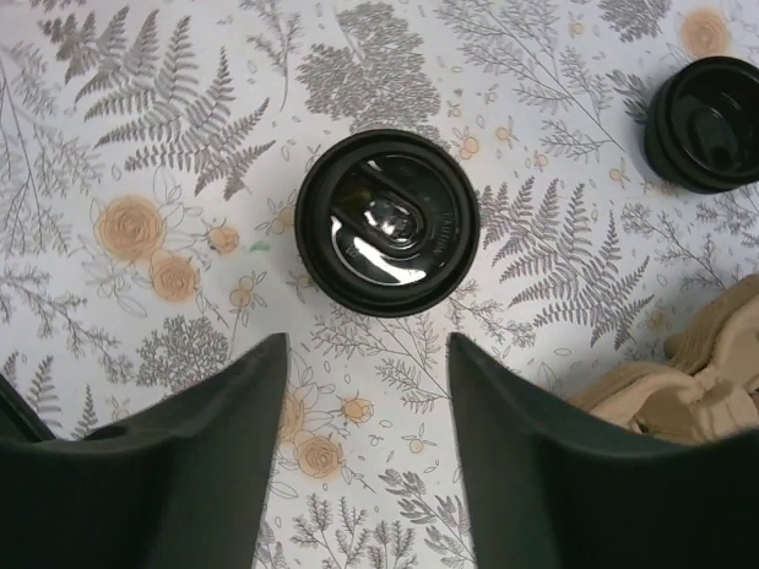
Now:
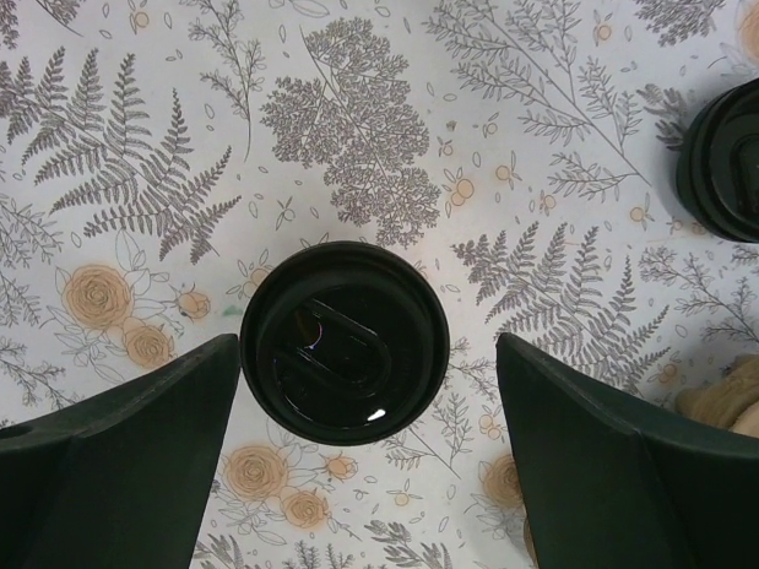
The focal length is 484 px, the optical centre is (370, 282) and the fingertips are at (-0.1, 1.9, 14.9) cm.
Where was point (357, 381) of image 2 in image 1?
[402, 240]
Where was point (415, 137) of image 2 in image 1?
[428, 100]
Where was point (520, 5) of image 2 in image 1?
[511, 3]
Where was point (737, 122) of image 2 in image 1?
[686, 99]
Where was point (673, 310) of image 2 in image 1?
[653, 261]
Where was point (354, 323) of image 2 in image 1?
[400, 187]
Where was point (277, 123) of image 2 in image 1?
[311, 81]
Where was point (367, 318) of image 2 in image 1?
[411, 185]
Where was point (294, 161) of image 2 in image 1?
[324, 113]
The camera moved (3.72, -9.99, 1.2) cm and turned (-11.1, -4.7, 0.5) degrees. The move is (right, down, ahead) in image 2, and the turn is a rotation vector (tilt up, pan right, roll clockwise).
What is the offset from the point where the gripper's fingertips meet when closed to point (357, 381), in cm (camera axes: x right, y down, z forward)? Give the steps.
In image 1: (402, 240)
Lens distortion: small
Without the rotation = (402, 240) rotated by (11.1, 4.7, -0.5) degrees = (443, 141)
Parallax in y = 141 - 381 = -240 px
Pixels from centre = 141 - 282 = -141 px
Depth = (focal length · move down - pixels from centre · move ahead) / parallax = (484 · (-9.99) - (-141) · 1.2) / (-240) = (-4835.16 - (-169.2)) / (-240) = -4665.96 / (-240) = 19.4 cm
Right of the camera = (x - centre x) · depth / focal length = (357 - 370) · 19.4 / 484 = -0.5 cm
Down from the camera = (y - centre y) · depth / focal length = (381 - 282) · 19.4 / 484 = 4.0 cm
Offset = (right, down, depth) - fingertips = (-0.5, 4.0, 19.4) - (-0.1, 1.9, 14.9) = (-0.4, 2.1, 4.5) cm
Between the fingers? no
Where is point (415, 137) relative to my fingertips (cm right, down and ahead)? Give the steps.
In image 1: (428, 100)
Lens distortion: small
Without the rotation = (428, 100) rotated by (11.1, 4.7, -0.5) degrees = (475, -21)
Parallax in y = -21 - 137 = -158 px
Pixels from centre = -21 - 282 = -303 px
Depth = (focal length · move down - pixels from centre · move ahead) / parallax = (484 · (-9.99) - (-303) · 1.2) / (-158) = (-4835.16 - (-363.6)) / (-158) = -4471.56 / (-158) = 28.3 cm
Right of the camera = (x - centre x) · depth / focal length = (415 - 370) · 28.3 / 484 = 2.6 cm
Down from the camera = (y - centre y) · depth / focal length = (137 - 282) · 28.3 / 484 = -8.5 cm
Offset = (right, down, depth) - fingertips = (2.6, -8.5, 28.3) - (-0.1, 1.9, 14.9) = (2.7, -10.4, 13.4) cm
Between the fingers? no
